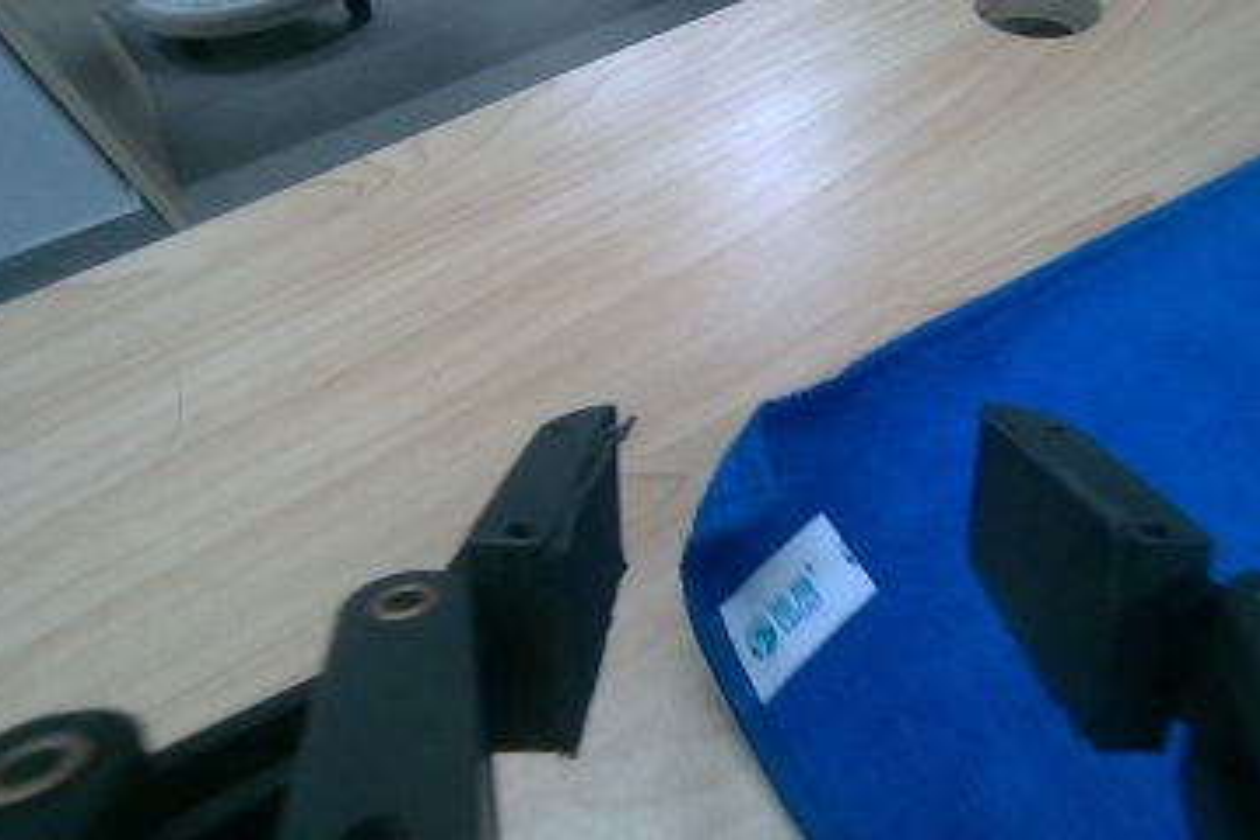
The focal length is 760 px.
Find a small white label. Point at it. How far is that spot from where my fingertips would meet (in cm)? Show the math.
Where the fingertips would meet: at (783, 470), depth ≈ 11.4 cm
Small white label: at (799, 607), depth ≈ 15.6 cm
Ahead = object depth - fingertip depth = 15.6 - 11.4 = 4.2 cm
Right of the fingertips ≈ 0.7 cm
Down from the fingertips ≈ 3.1 cm
Distance = sqrt(ahead^2 + right^2 + down^2) = sqrt(4.2^2 + 0.7^2 + 3.1^2) = 5.3 cm
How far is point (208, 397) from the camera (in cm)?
21.5
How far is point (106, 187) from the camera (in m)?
1.09
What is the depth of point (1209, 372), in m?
0.19
